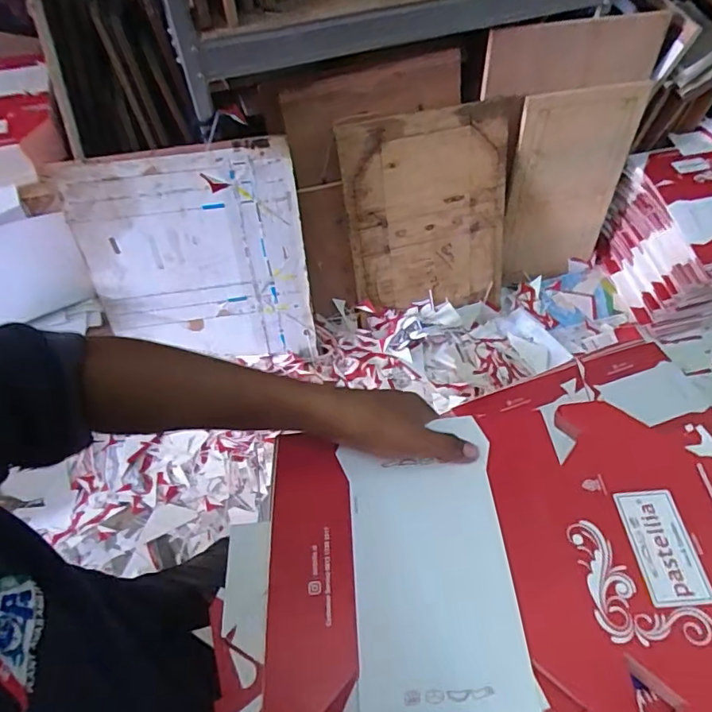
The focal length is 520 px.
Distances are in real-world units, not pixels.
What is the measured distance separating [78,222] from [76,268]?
111 mm

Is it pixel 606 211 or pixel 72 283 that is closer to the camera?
pixel 72 283

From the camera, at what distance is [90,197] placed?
3.633ft

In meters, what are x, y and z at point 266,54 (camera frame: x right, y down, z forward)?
(-0.168, -0.565, 0.983)

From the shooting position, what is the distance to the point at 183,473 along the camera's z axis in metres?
1.273

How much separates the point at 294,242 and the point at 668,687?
1.034m

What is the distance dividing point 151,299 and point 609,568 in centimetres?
112.1

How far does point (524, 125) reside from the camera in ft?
4.014

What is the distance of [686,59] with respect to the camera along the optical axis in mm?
1194

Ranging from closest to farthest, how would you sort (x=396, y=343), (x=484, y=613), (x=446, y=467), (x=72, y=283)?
1. (x=484, y=613)
2. (x=446, y=467)
3. (x=72, y=283)
4. (x=396, y=343)

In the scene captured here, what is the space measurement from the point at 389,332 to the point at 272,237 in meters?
0.423

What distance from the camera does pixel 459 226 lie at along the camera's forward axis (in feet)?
4.368

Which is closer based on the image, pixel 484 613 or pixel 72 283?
pixel 484 613

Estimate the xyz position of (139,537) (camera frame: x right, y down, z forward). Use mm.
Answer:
(-490, 411, 1187)

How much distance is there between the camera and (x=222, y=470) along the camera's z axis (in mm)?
1270

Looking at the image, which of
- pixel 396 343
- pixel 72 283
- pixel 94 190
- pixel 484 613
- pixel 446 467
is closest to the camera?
pixel 484 613

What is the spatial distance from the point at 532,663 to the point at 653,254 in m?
1.363

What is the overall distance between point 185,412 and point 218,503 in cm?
84.4

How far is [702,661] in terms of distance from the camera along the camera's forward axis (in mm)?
366

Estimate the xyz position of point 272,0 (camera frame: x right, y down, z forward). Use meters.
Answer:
(-0.149, -0.636, 0.938)

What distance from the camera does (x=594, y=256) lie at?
5.185ft

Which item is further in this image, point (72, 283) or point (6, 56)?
point (6, 56)

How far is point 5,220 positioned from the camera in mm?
1281
